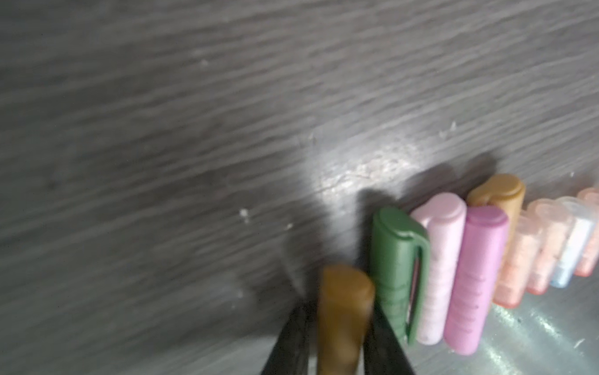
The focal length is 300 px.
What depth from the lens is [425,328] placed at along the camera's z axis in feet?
0.340

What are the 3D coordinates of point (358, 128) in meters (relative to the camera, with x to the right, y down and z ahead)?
(0.015, -0.014, 0.072)

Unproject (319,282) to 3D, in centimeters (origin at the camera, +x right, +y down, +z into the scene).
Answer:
(0.7, 2.7, 9.6)

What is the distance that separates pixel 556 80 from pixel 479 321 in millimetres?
79

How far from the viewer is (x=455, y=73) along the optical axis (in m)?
0.071

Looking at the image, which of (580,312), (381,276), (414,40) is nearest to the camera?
(414,40)

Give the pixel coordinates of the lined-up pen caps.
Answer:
(477, 258)

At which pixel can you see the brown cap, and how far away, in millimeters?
(342, 345), 88 millimeters

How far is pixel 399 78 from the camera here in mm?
68

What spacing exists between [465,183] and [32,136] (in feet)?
0.353

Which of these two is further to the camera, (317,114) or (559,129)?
(559,129)

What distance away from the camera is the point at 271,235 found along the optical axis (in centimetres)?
8.1

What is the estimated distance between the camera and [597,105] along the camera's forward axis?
3.70 inches

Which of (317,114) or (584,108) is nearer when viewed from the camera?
(317,114)

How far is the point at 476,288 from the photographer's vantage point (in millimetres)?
94

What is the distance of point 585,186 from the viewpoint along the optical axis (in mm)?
118

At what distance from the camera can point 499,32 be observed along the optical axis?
6.9cm

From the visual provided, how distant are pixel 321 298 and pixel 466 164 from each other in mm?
59

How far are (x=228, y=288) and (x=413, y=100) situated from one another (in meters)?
0.068
